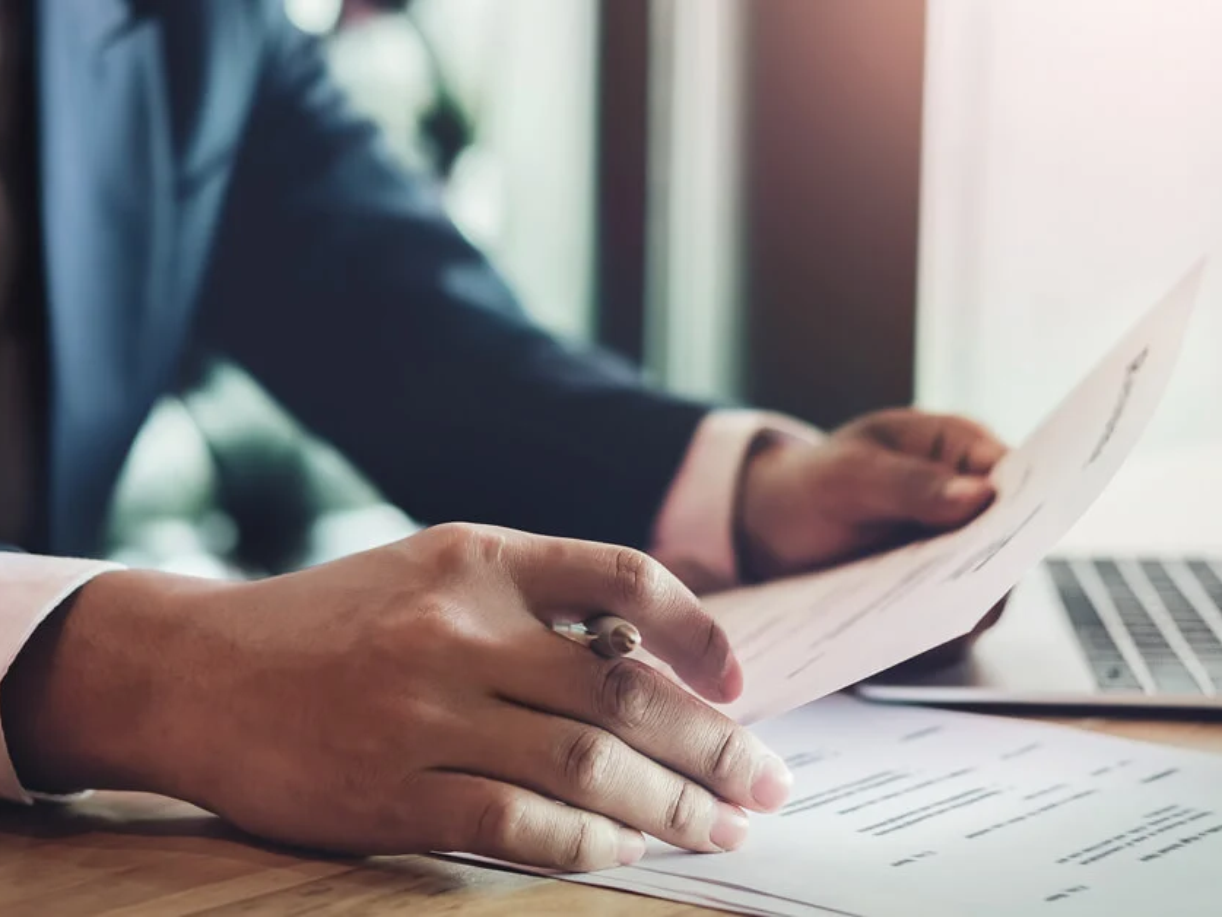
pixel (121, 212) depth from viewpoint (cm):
100
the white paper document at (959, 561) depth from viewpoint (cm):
57
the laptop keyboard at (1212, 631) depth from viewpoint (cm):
75
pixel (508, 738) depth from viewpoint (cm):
50
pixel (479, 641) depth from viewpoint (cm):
51
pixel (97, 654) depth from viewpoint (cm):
55
